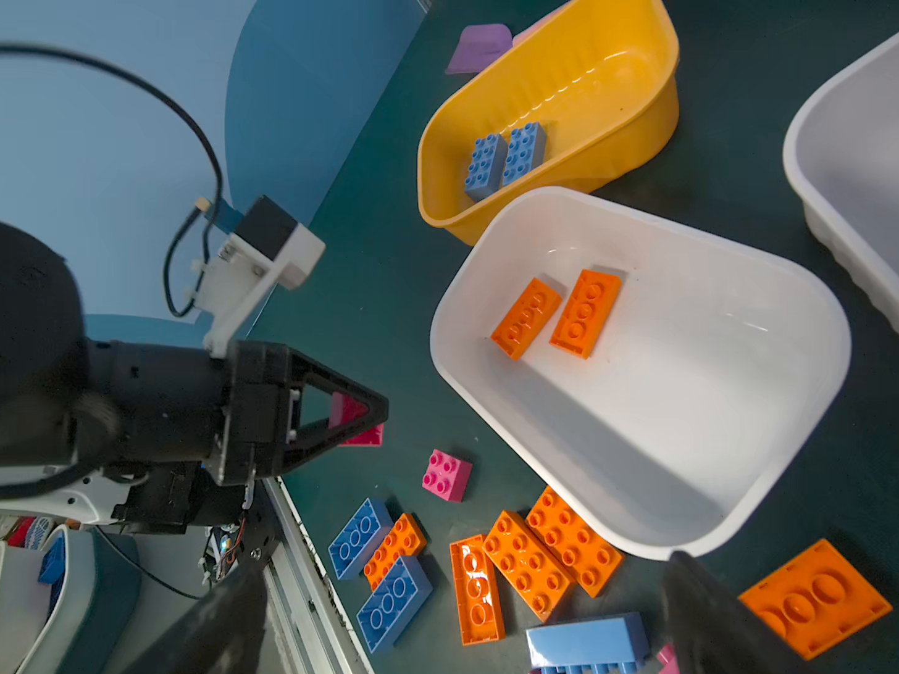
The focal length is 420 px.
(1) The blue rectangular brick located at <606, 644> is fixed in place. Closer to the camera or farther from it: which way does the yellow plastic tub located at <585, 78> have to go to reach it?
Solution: closer
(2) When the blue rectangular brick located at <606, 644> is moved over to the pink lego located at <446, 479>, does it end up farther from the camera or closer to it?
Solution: farther
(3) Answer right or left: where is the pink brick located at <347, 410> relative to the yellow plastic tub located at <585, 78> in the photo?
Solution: left
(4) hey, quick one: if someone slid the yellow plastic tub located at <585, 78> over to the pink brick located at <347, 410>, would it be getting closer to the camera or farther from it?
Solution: closer
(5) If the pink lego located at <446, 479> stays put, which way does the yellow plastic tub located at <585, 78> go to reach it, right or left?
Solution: left
